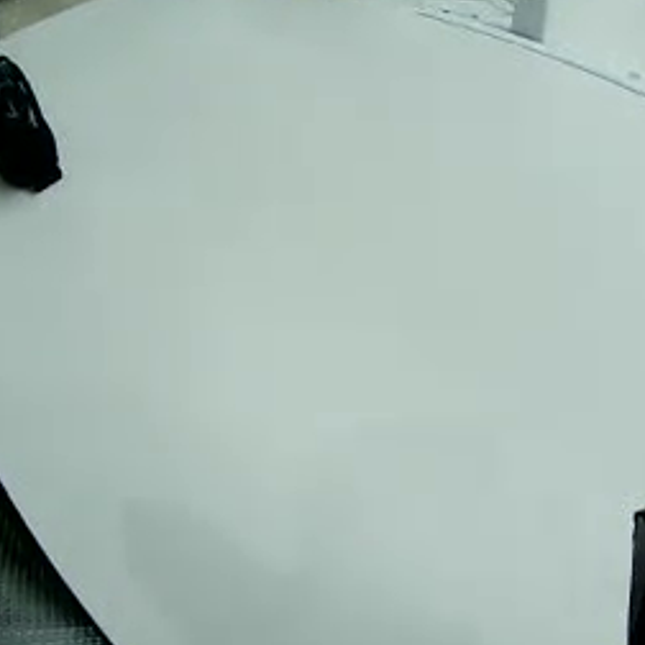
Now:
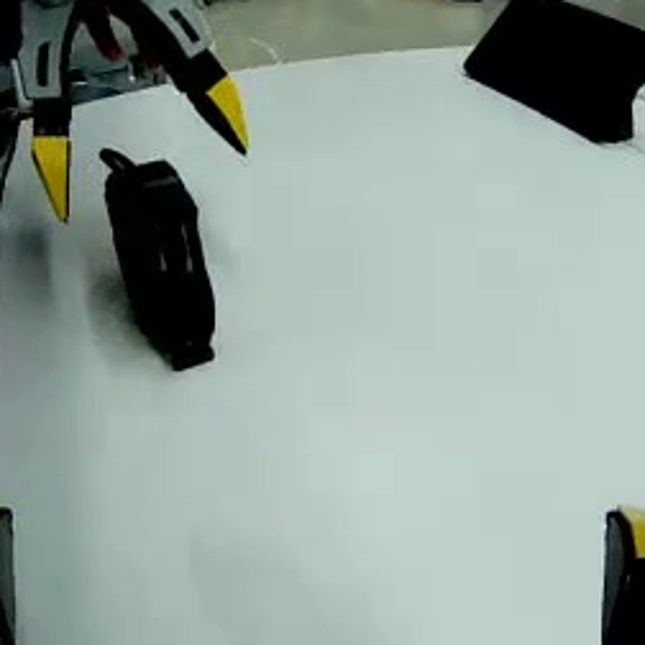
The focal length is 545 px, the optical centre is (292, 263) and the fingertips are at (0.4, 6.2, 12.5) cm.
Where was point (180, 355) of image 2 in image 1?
[37, 183]
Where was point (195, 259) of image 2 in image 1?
[35, 112]
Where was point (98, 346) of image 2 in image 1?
out of view
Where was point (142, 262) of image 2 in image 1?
out of view
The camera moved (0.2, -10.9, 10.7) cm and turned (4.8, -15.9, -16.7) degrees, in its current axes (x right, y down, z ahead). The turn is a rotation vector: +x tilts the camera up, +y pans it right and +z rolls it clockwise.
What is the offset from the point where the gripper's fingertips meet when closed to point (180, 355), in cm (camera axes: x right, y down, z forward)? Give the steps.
Same point in image 1: (37, 183)
Lens distortion: too large to triangulate
Depth by eye ≈ 28.4 cm
Right of the camera ≈ -6.0 cm
Down from the camera ≈ 5.0 cm
Offset = (right, down, depth) - fingertips = (-6.0, 5.0, 28.4) - (0.4, 6.2, 12.5) = (-6.4, -1.2, 15.9) cm
Would the fingertips close on that exact spot? no
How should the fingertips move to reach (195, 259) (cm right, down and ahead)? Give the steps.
Same point in image 1: (35, 112)
Lens distortion: too large to triangulate
Depth by eye ≈ 28.0 cm
Right of the camera = (x - centre x) · depth / focal length = (195 - 292) · 28.0 / 545 = -5.0 cm
Down from the camera = (y - centre y) · depth / focal length = (259 - 263) · 28.0 / 545 = -0.2 cm
Offset = (right, down, depth) - fingertips = (-5.0, -0.2, 28.0) - (0.4, 6.2, 12.5) = (-5.4, -6.4, 15.5) cm
Would the fingertips close on that exact spot? no
